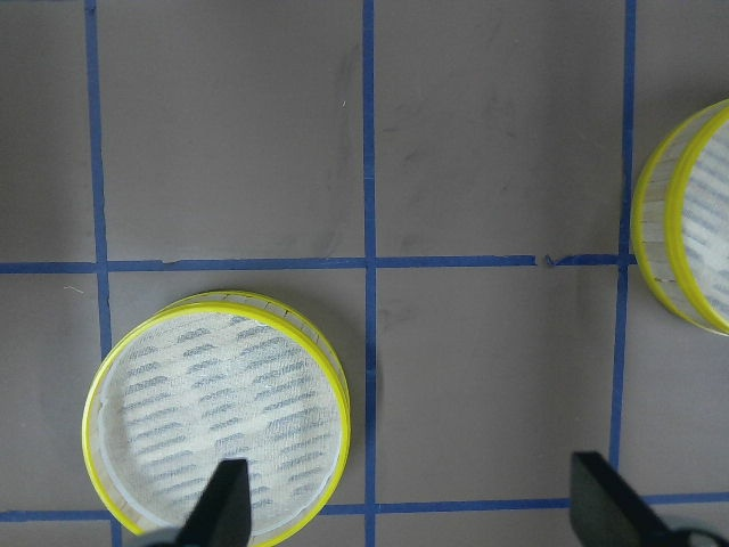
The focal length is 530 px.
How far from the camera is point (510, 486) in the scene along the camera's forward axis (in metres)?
0.513

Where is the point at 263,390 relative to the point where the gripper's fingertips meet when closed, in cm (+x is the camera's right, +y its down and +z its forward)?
(-10.6, 4.6, 30.7)

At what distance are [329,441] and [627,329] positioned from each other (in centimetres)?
29.8

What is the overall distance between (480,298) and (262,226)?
0.695 ft

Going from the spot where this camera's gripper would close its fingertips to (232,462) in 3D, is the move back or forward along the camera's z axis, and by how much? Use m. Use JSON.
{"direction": "back", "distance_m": 0.018}

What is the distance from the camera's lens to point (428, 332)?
495 millimetres

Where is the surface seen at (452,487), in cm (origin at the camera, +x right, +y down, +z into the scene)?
(7.9, 21.1, 51.1)

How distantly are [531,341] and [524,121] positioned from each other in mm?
204

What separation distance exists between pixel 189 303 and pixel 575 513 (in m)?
0.388

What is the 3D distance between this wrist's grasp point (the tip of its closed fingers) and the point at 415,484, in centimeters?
38.1

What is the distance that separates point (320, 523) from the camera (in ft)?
1.674

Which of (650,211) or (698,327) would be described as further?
(698,327)

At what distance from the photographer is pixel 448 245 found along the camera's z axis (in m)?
0.487

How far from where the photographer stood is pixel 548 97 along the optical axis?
47.7 cm

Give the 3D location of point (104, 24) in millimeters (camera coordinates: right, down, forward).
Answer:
(-234, -215, 458)

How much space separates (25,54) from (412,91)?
13.47 inches

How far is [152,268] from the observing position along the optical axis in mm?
481

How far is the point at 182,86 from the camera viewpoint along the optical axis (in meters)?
0.466

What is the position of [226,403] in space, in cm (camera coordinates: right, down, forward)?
(-12.9, 11.9, 46.8)

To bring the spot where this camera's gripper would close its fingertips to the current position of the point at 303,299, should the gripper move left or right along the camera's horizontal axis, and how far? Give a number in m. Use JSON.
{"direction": "left", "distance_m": 0.074}

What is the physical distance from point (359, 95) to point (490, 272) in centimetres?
20.1

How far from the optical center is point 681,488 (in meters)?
0.519

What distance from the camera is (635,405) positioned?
50.9 centimetres

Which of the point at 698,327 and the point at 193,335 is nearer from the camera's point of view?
the point at 193,335

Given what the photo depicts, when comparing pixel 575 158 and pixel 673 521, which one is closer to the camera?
pixel 575 158
